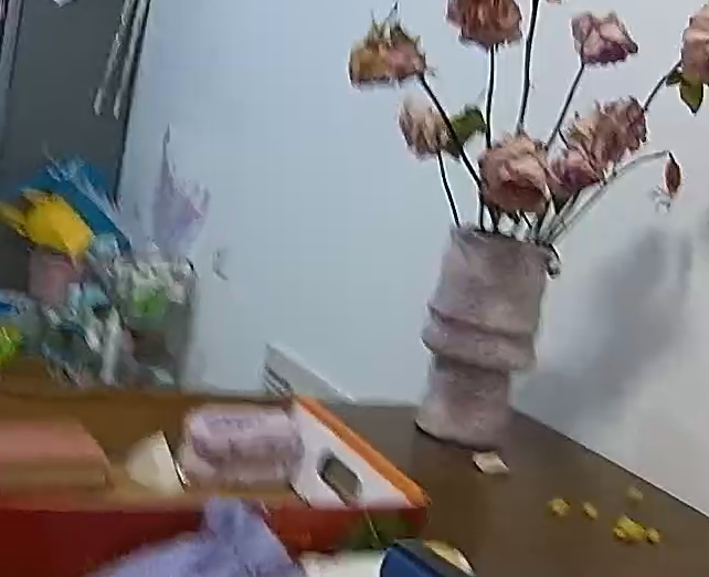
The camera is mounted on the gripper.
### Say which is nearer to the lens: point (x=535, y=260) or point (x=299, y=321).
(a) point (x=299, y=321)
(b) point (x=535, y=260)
b

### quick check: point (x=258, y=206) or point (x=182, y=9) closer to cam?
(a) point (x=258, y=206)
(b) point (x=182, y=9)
a

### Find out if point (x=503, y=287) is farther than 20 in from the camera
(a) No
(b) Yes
b

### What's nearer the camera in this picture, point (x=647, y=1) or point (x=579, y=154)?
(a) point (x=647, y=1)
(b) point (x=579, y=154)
b

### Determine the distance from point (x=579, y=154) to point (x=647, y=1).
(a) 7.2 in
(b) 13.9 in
b

